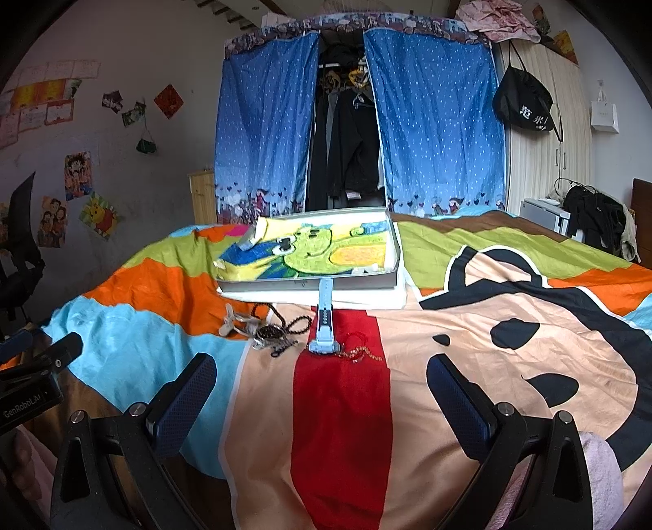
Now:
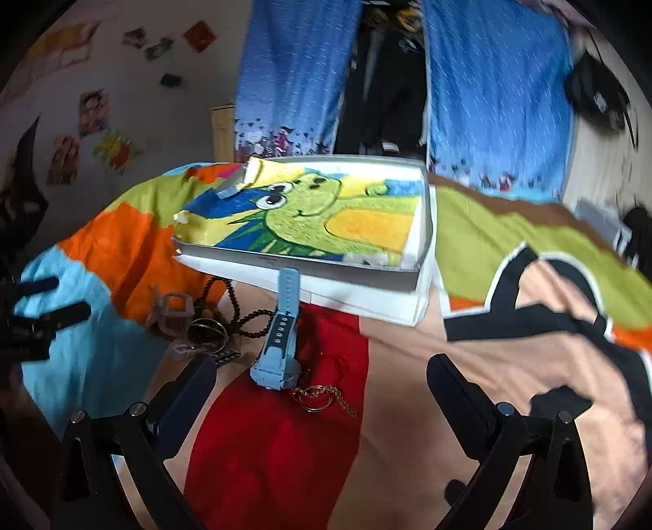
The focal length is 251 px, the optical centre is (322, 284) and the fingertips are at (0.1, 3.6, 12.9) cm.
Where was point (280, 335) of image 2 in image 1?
[326, 319]
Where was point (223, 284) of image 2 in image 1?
[266, 306]
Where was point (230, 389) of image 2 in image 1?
[302, 355]
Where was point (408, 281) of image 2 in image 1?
[392, 280]
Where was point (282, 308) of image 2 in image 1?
[321, 306]
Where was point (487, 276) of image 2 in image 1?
[442, 271]
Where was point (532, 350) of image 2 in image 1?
[483, 306]
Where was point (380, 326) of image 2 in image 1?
[380, 312]
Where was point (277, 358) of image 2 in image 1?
[327, 331]
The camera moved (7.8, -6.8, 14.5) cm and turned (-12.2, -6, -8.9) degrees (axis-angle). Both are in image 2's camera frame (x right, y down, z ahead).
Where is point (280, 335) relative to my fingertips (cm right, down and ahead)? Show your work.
Match in image 1: (326, 319)
Lens distortion: small
Corrected for the turn = (326, 319) rotated by (12.2, 6, 8.9) degrees = (351, 268)
Parallax in x = 351 − 280 = 71 px
Pixels from centre = 351 − 322 = 29 px
Depth = (focal length × move right − pixels from centre × move ahead) ÷ parallax = (251 × 7.8 − 29 × 14.5) ÷ 71 = (1957.8 − 420.5) ÷ 71 = 1537.3 ÷ 71 = 21.7 cm
Right of the camera ≈ -3.7 cm
Down from the camera ≈ 4.6 cm
From the fingertips = (right, down, depth) − fingertips = (-3.7, 4.6, 21.7) − (0.1, 3.6, 12.9) = (-3.8, 1.0, 8.8) cm
Is that point where the fingertips would close? no
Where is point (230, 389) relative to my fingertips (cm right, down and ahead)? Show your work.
Match in image 1: (302, 355)
Lens distortion: too large to triangulate
Depth by eye ≈ 19.0 cm
Right of the camera ≈ -7.8 cm
Down from the camera ≈ 9.0 cm
From the fingertips = (right, down, depth) − fingertips = (-7.8, 9.0, 19.0) − (0.1, 3.6, 12.9) = (-7.9, 5.4, 6.1) cm
Is that point where the fingertips would close? no
